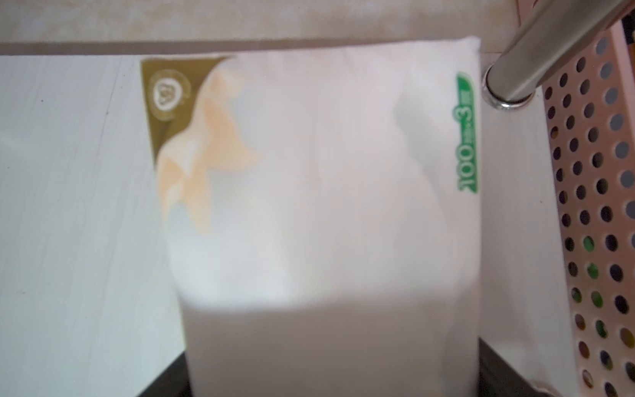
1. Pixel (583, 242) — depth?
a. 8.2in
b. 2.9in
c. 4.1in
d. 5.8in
d.
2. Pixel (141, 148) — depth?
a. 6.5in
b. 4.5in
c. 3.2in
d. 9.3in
a.
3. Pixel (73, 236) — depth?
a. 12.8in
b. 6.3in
b.
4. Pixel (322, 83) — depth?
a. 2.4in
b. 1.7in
a.
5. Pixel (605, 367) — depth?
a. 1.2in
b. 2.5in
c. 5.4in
c.
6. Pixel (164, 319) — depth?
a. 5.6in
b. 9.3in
a.
